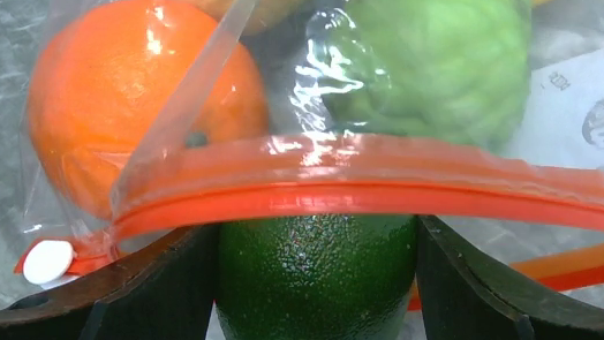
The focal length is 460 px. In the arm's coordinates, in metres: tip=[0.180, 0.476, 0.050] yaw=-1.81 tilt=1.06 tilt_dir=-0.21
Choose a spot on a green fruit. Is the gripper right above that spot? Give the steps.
Green fruit: pixel (315, 289)
Where the gripper would land: (316, 223)
Offset right in the picture: about 0.003 m
Offset up in the picture: about -0.019 m
Picture right, in the arm's axes = (cos(yaw), sin(yaw)) = (cos(-1.81), sin(-1.81)) = (-0.237, -0.972)
Picture up, in the arm's axes = (-sin(yaw), cos(yaw)) = (0.972, -0.237)
Move = offset right * picture right + offset up * picture up = 0.003 * (-0.237, -0.972) + (-0.019) * (0.972, -0.237) = (-0.019, 0.002) m
Target = tip + move = (0.180, 0.476) + (-0.019, 0.002) = (0.161, 0.478) m
Distance to move = sqrt((-0.019)^2 + 0.002^2) = 0.019 m
Lined up (within 0.02 m)? 0.019 < 0.02, so yes
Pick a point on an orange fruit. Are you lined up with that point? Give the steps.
Orange fruit: pixel (99, 114)
Where the gripper would land: (316, 223)
Offset right in the picture: about -0.061 m
Offset up in the picture: about 0.029 m
Picture right, in the arm's axes = (cos(yaw), sin(yaw)) = (cos(-1.81), sin(-1.81)) = (-0.237, -0.972)
Picture up, in the arm's axes = (-sin(yaw), cos(yaw)) = (0.972, -0.237)
Move = offset right * picture right + offset up * picture up = -0.061 * (-0.237, -0.972) + 0.029 * (0.972, -0.237) = (0.043, 0.052) m
Target = tip + move = (0.180, 0.476) + (0.043, 0.052) = (0.223, 0.528) m
Distance to move = sqrt(0.043^2 + 0.052^2) = 0.067 m
Lined up (within 0.02 m)? 0.067 >= 0.02, so no
